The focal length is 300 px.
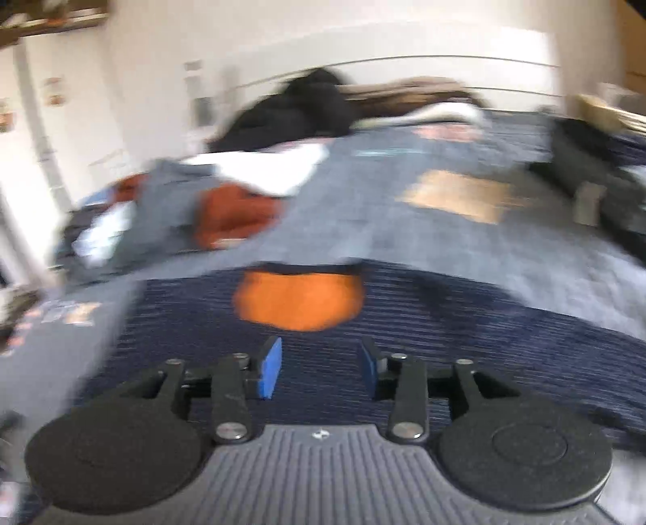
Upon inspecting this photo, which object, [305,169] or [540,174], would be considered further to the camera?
[305,169]

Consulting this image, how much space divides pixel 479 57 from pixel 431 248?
1274mm

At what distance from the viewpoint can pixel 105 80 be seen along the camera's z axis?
1.46m

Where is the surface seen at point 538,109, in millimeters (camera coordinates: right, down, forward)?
(1070, -790, 1012)

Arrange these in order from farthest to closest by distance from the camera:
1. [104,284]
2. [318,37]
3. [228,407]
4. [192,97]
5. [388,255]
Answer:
[192,97] > [318,37] > [104,284] > [388,255] > [228,407]

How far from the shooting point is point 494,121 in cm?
97.7

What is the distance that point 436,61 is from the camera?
1.06m

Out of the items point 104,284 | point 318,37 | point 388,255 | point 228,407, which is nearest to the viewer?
point 228,407

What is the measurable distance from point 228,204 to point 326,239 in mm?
180

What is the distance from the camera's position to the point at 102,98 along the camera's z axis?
148.6 cm

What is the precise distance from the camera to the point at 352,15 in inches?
42.14

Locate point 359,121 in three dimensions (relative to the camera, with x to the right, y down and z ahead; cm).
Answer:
(15.1, -56.6, 103.0)

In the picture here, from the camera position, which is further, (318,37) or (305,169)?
(318,37)

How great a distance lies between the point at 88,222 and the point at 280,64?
1.24m

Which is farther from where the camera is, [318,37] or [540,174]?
[318,37]

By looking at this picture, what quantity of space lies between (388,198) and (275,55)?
123.9cm

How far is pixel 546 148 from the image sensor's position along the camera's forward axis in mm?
663

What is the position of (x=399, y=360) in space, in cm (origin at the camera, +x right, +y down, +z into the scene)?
(2.7, 3.1, 9.8)

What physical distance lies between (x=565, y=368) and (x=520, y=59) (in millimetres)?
1507

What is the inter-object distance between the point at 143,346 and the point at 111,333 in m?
0.12

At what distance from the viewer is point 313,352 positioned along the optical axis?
11.27 inches

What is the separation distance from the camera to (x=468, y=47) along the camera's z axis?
38.52 inches

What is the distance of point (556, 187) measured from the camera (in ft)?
1.49
